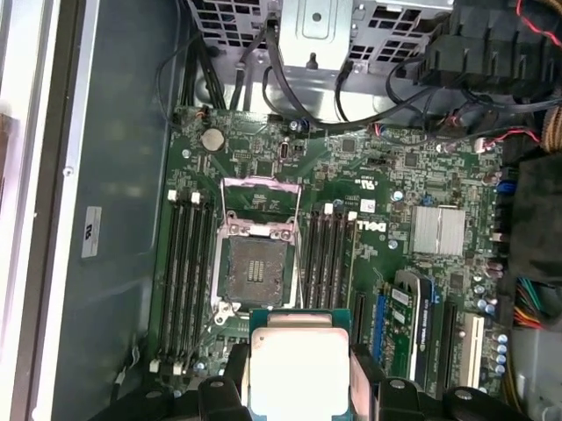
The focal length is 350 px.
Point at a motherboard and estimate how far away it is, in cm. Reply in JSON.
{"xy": [287, 215], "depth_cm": 31.6}
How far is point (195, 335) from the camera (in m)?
0.31
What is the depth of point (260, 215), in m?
0.32
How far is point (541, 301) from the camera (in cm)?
27.5
